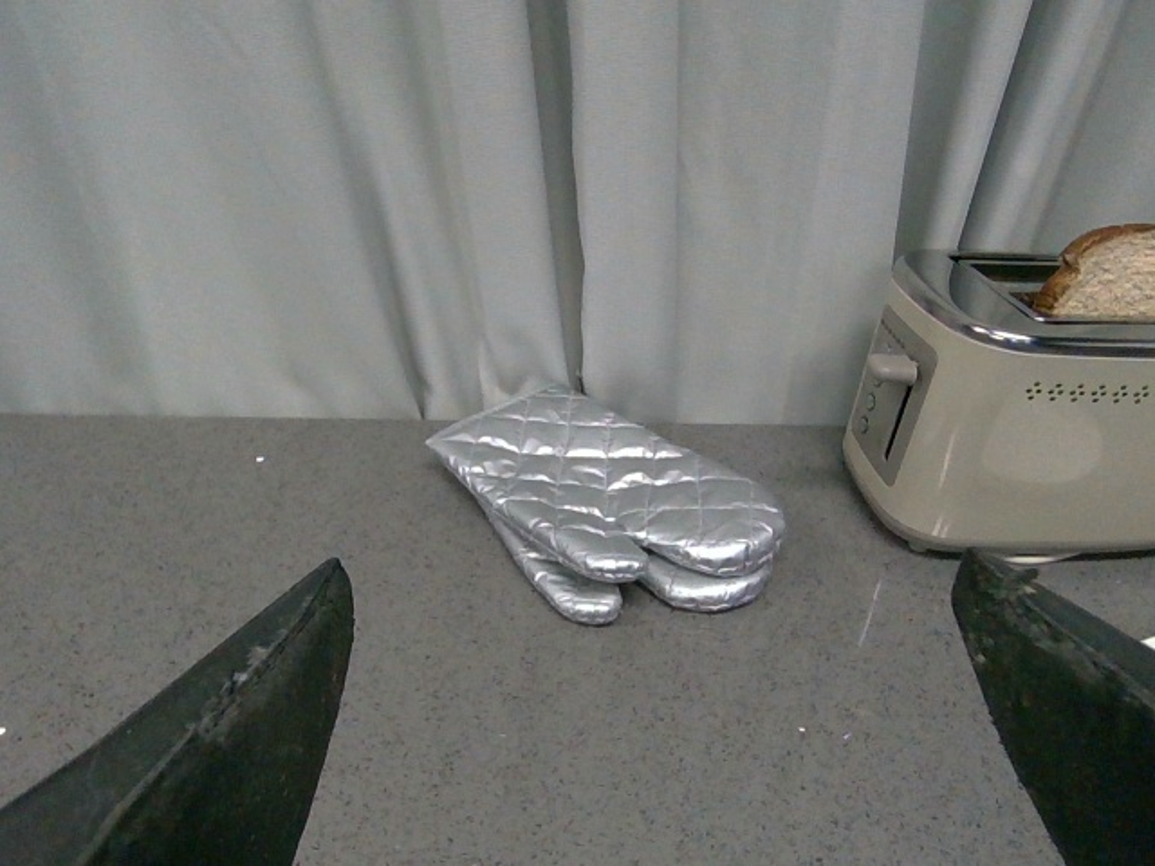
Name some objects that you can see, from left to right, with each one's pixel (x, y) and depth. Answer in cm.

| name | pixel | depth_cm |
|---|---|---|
| silver quilted oven mitt | [589, 489] | 54.5 |
| white curtain | [666, 210] | 56.4 |
| beige toaster | [980, 419] | 46.1 |
| bread slice | [1107, 273] | 46.3 |

